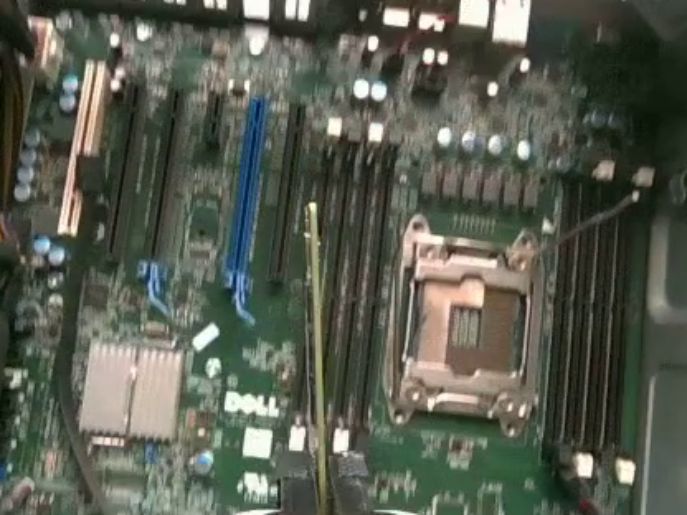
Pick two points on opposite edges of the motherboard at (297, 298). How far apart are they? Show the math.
Actual size ~ 30.7 cm
Edges: (24, 290), (640, 310)
Size in pixels = sqrt((640 - 24)**2 + (310 - 290)**2) = 616 px
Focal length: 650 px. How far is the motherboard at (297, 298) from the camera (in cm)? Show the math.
Depth = focal length * actual size / size in pixels = 650 * 30.7 / 616 = 32.4 cm
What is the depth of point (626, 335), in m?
0.32
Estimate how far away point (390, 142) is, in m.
0.32
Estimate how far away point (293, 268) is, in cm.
32.4
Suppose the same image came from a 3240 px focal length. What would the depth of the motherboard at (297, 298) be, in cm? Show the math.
Depth = focal length * actual size / size in pixels = 3240 * 30.7 / 616 = 161.5 cm
